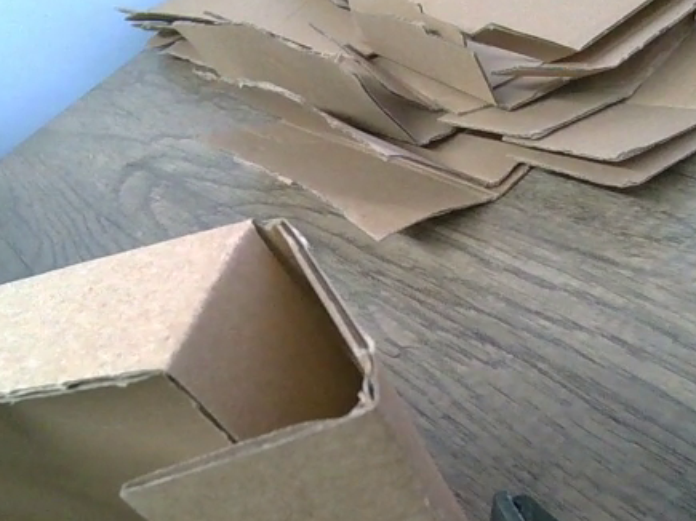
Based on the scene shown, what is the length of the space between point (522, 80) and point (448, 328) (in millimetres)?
124

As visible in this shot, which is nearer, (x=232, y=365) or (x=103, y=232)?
(x=232, y=365)

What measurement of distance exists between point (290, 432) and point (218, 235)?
0.103ft

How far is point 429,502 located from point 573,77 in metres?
0.235

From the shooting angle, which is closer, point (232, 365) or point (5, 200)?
point (232, 365)

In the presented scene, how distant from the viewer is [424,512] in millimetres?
71

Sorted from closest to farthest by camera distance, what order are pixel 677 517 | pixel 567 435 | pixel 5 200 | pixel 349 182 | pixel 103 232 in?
pixel 677 517 < pixel 567 435 < pixel 349 182 < pixel 103 232 < pixel 5 200

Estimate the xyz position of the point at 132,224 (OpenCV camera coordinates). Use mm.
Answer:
(-134, -22, 392)

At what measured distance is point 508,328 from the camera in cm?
21.9

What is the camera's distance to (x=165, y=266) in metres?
0.083

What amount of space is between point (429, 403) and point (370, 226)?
0.242 ft

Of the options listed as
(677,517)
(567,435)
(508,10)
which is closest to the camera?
(677,517)

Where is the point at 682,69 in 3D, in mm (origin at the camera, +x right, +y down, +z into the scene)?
(140, -80, 264)

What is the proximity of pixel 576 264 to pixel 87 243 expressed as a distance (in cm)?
30.4

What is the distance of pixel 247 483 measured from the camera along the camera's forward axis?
0.069 meters

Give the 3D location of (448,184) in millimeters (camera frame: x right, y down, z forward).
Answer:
(44, -33, 274)

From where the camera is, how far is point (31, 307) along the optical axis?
9.0 cm

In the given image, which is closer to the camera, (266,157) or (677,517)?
(677,517)

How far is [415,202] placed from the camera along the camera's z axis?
0.845 feet

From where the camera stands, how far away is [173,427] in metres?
0.072

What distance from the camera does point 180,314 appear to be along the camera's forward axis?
0.230 feet

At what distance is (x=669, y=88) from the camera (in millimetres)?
259

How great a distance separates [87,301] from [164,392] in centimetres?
2.5
